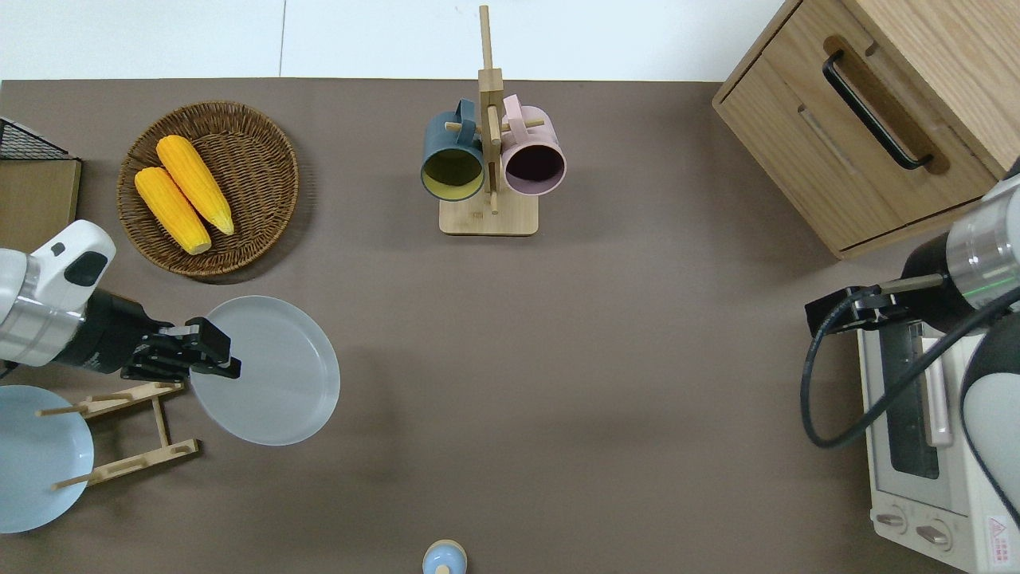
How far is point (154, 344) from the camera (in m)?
0.536
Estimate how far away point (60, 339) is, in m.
0.463
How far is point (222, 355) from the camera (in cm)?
61.1
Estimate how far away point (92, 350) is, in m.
0.490
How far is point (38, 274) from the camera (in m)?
0.453
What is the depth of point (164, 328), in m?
0.540
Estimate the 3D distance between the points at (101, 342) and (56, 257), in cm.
8.1
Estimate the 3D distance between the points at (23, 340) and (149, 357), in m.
0.106
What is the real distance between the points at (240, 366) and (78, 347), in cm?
16.5
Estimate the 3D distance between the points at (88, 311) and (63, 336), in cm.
3.5
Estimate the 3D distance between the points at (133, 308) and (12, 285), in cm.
9.8
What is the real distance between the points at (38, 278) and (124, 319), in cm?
7.5
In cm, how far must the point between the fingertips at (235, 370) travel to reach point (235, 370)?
1.8
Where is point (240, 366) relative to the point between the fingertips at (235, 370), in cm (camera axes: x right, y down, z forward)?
1.2, -0.6, -1.3
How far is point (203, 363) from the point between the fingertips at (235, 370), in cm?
5.4
